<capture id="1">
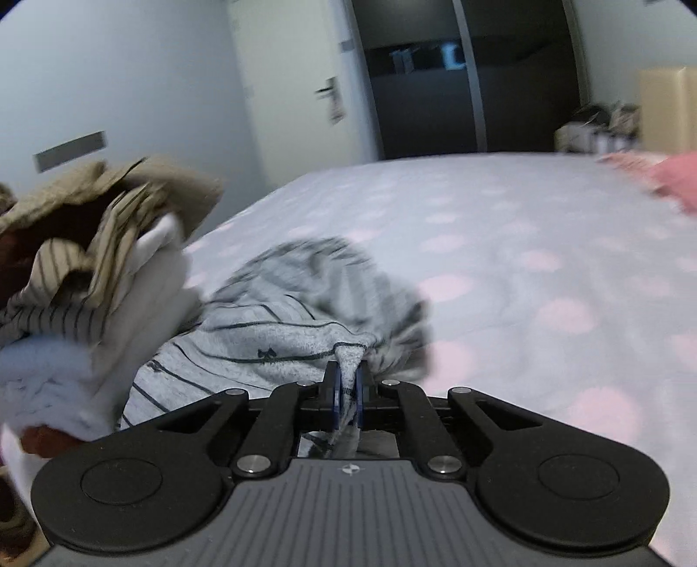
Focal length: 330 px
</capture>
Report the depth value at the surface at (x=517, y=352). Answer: 29.2 cm
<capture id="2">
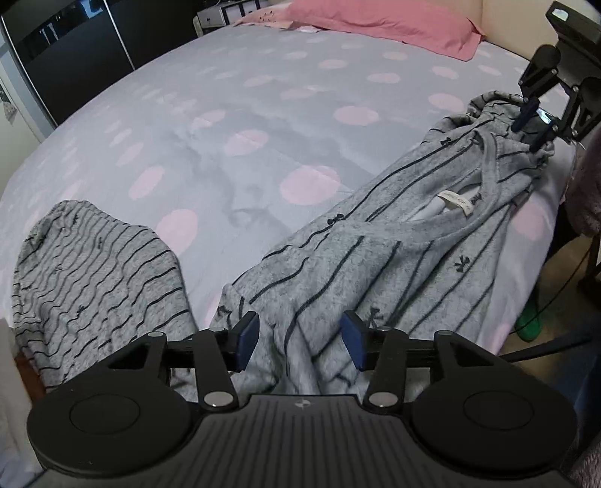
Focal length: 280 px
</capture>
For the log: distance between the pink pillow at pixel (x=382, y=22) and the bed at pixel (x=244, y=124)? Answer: 66.6 cm
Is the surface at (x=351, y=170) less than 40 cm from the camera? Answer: Yes
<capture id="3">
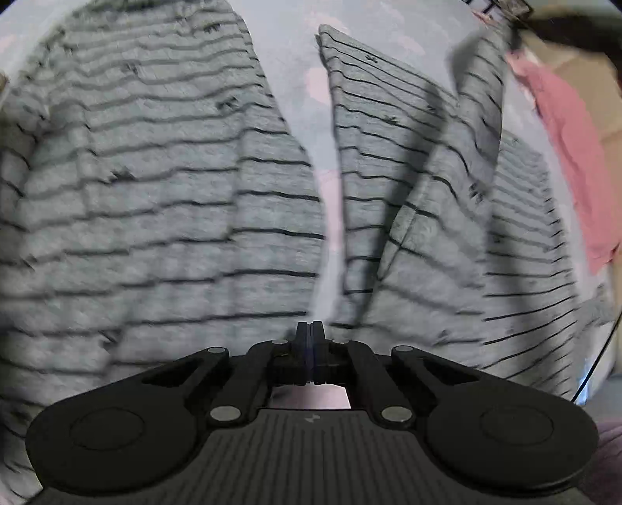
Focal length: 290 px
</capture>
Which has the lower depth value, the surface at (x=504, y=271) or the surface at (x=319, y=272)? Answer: The surface at (x=319, y=272)
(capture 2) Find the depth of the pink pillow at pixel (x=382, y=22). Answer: 65.1 cm
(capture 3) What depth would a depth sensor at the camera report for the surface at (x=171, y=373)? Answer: 7.6 cm
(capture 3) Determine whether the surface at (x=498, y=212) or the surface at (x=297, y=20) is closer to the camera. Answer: The surface at (x=297, y=20)
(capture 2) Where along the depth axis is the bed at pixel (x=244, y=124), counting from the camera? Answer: 43.0 cm
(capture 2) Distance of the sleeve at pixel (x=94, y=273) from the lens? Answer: 29.0 cm
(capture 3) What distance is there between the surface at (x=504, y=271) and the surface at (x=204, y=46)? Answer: 41.8 cm
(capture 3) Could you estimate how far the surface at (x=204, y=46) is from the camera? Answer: 21.8 cm
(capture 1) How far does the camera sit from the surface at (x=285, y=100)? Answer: 211.7 cm
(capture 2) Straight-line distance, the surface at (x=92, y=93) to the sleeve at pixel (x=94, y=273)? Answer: 209.3 cm
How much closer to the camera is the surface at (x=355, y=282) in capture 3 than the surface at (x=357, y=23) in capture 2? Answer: 49.4 cm
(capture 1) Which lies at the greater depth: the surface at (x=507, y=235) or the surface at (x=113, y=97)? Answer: The surface at (x=113, y=97)
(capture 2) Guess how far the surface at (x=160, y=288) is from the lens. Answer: 26.7 cm
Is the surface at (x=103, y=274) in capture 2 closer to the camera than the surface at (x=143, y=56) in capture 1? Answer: Yes
